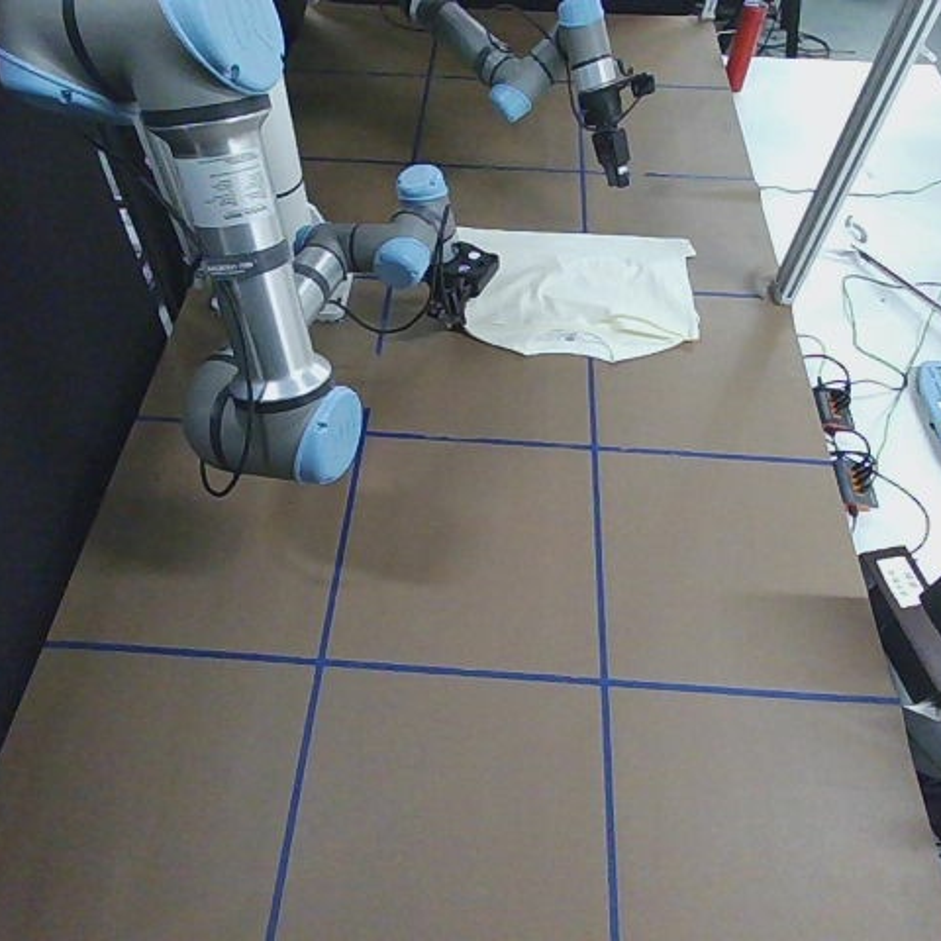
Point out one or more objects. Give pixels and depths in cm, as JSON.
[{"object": "cream long-sleeve cat shirt", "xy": [604, 297], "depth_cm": 144.2}, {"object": "aluminium frame post", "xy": [885, 85], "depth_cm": 107.4}, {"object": "red cylinder", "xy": [749, 30], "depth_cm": 196.4}]
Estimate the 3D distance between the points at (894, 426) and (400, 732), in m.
1.09
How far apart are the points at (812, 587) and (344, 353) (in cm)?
88.4
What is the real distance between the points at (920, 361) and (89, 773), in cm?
161.9
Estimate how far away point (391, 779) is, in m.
0.93
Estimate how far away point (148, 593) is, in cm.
107.8
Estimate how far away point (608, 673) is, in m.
1.01
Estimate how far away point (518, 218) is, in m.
1.58
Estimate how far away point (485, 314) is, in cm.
141.8
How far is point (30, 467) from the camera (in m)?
1.05
